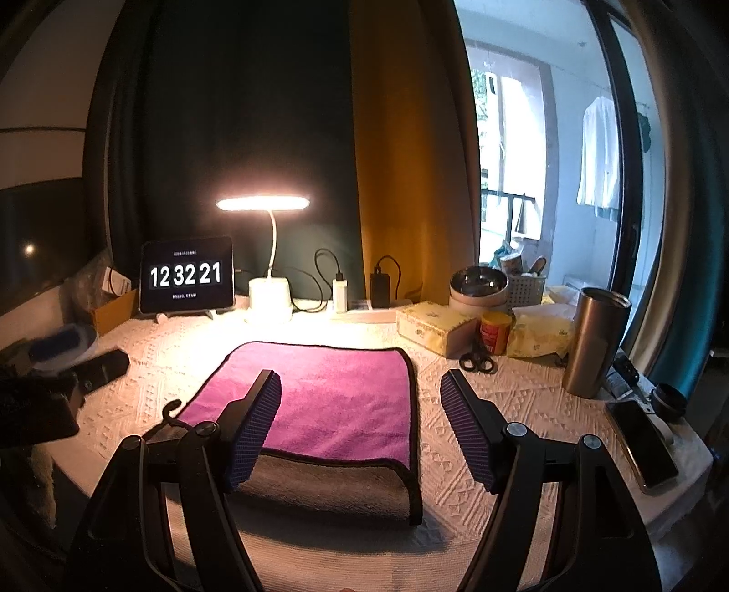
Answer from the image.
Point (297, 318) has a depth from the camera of 59.4 cm.
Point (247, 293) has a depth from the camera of 68.0 cm.
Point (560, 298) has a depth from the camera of 48.6 cm.
